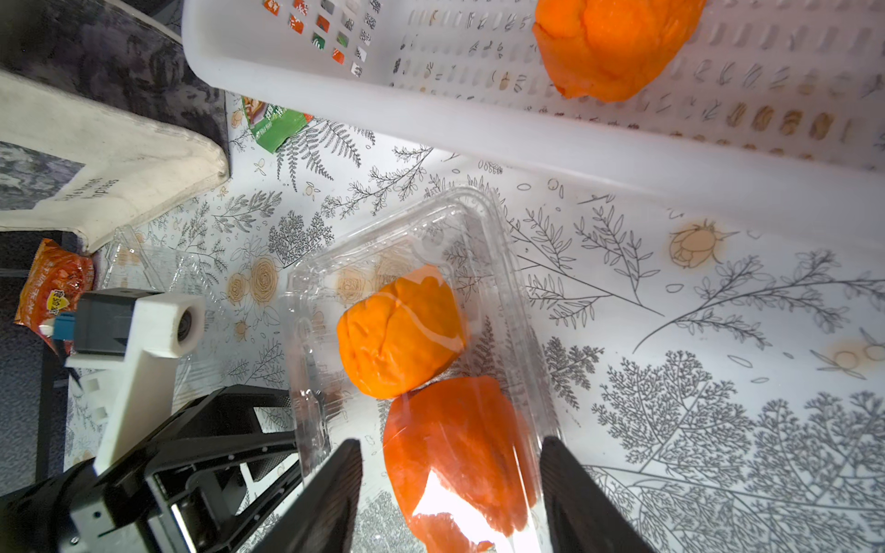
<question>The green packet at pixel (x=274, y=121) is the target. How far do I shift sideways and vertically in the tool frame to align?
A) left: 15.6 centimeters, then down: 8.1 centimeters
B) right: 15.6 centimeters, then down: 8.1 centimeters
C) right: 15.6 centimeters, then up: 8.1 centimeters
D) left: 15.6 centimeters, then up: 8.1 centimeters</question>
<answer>D</answer>
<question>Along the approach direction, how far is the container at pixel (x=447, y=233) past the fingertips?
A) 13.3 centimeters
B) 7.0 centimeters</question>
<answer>A</answer>
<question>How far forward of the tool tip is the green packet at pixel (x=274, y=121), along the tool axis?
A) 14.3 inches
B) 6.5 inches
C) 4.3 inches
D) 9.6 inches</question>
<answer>D</answer>
